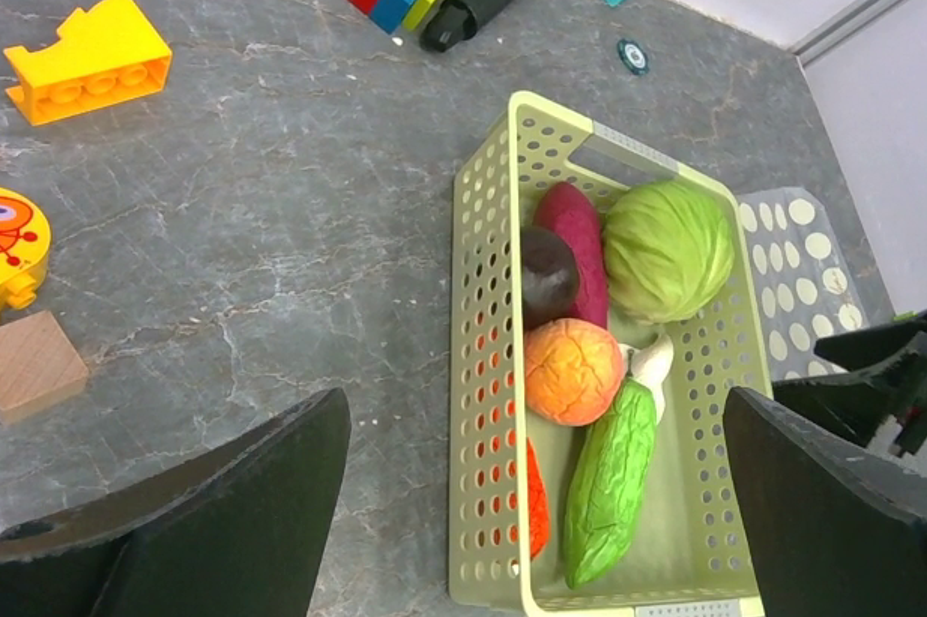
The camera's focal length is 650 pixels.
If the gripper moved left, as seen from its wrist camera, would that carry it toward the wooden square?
yes

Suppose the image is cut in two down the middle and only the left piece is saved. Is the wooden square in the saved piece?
yes

